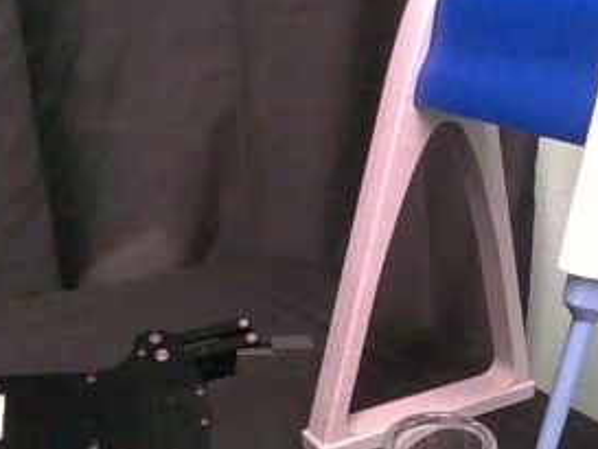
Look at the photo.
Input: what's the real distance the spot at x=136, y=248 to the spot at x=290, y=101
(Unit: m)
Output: 0.198
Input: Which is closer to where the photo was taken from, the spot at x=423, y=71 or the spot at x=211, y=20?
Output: spot at x=423, y=71
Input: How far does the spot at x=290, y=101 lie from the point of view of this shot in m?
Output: 0.822
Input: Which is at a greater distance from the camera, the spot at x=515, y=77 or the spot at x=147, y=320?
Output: spot at x=147, y=320
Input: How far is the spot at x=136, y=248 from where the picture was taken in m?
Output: 0.809
